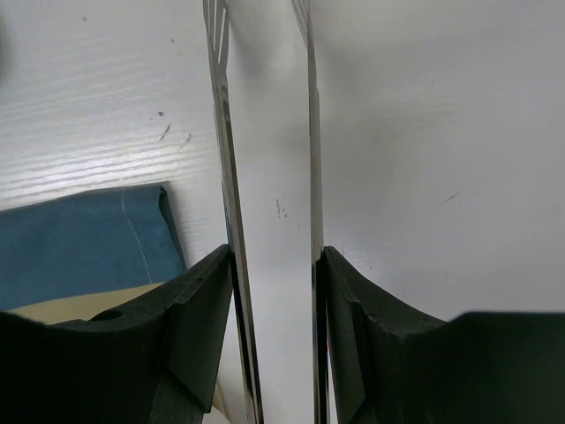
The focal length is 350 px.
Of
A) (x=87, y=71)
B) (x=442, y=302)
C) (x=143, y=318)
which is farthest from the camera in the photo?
(x=442, y=302)

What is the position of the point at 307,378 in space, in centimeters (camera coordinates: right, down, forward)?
(1.3, 13.0, 26.5)

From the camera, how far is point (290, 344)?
0.839ft

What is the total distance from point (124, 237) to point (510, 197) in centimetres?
26.9

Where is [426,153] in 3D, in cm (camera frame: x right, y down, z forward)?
(9.3, -3.8, 23.6)

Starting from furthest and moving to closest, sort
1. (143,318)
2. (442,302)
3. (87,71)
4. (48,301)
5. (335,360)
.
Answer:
(442,302)
(48,301)
(87,71)
(335,360)
(143,318)

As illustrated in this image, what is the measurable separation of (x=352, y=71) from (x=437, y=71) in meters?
0.06

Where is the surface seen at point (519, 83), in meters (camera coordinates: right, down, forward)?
(0.157, -0.086, 0.235)

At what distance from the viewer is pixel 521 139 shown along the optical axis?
24.3 cm

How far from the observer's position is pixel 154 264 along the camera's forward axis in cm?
22.3

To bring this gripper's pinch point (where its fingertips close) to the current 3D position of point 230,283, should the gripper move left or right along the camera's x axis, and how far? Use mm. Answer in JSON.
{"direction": "left", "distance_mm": 19}

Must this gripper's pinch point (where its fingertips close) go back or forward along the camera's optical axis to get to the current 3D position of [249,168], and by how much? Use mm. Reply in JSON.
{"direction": "forward", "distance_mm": 75}

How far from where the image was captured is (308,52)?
213 millimetres

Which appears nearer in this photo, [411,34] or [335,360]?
[335,360]

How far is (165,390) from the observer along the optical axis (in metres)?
0.07

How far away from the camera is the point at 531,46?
0.23m

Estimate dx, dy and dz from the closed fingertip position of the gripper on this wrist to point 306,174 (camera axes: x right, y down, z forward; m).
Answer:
(0.017, -0.042, 0.080)

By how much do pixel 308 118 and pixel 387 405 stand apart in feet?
0.61

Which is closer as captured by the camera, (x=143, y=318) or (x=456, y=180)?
(x=143, y=318)

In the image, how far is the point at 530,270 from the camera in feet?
0.88

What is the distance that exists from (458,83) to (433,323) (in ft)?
0.69

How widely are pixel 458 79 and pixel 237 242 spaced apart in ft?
0.60

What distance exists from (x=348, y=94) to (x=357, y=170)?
0.05 m

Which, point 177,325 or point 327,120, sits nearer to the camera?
point 177,325

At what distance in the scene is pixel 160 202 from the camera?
0.21 metres

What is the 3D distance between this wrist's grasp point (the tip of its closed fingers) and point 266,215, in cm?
8.5

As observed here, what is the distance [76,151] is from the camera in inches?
8.26
